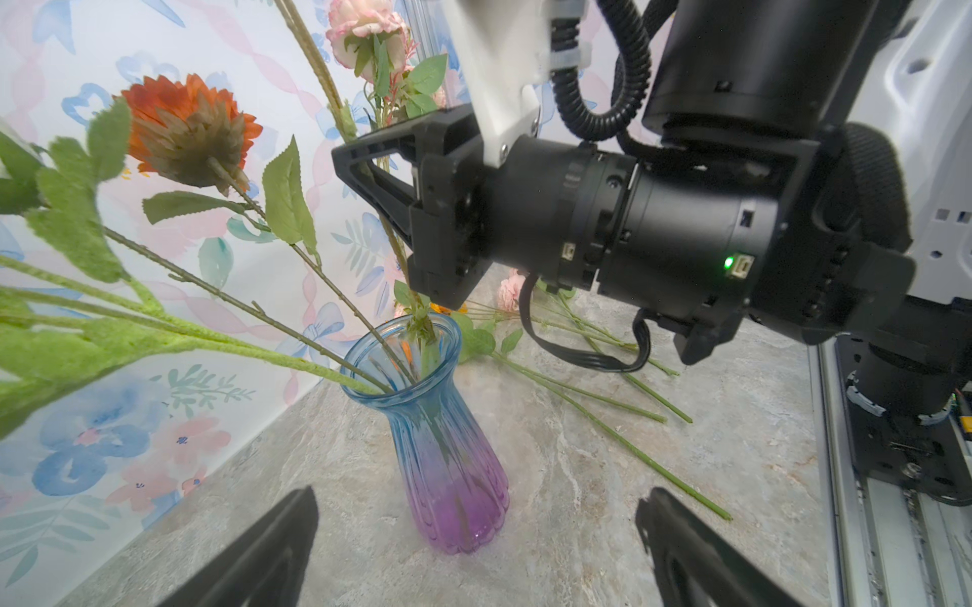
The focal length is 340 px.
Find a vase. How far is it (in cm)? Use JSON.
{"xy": [457, 487], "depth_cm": 30.7}
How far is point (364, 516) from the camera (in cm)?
41.2
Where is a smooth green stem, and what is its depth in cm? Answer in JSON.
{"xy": [518, 367], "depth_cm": 54.8}
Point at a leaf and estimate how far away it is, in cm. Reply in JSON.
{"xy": [109, 127], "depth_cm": 12.7}
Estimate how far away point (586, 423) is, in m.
0.439
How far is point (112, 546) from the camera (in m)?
0.470
